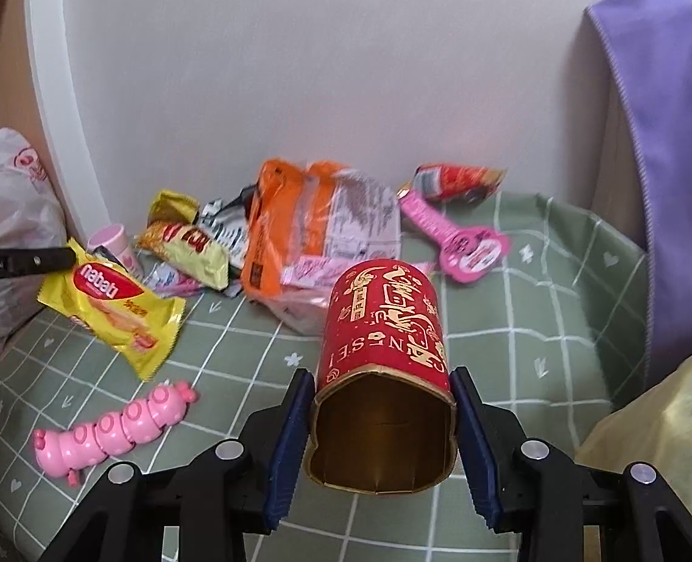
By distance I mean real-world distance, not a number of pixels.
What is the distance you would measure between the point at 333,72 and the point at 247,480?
0.32 m

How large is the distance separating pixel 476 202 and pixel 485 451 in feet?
0.84

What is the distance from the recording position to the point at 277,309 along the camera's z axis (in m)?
0.28

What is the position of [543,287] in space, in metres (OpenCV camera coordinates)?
(0.149, 0.005, 0.258)

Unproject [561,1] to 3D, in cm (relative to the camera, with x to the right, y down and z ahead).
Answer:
(16.7, -23.0, 20.4)

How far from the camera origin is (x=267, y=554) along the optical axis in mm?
167

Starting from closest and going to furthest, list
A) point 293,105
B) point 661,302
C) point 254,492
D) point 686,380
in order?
point 254,492 → point 686,380 → point 661,302 → point 293,105

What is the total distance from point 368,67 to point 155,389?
0.31 metres

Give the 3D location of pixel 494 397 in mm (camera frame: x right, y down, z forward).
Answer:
(93, 74, 218)

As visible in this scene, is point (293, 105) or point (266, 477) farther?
point (293, 105)

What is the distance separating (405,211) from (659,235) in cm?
20.1

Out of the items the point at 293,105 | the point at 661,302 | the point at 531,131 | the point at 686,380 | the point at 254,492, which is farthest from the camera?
the point at 293,105

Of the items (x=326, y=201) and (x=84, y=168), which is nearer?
(x=326, y=201)

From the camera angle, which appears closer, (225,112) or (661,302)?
(661,302)

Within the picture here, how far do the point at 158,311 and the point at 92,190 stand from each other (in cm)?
29.9

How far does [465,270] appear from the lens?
24.9cm

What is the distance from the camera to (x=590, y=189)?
29.5 cm

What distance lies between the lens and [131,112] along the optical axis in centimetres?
36.5

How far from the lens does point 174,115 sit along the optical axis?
14.06 inches

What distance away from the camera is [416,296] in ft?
0.44

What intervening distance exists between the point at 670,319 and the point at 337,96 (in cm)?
32.9

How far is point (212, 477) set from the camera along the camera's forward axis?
6.7cm

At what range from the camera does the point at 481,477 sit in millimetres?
71
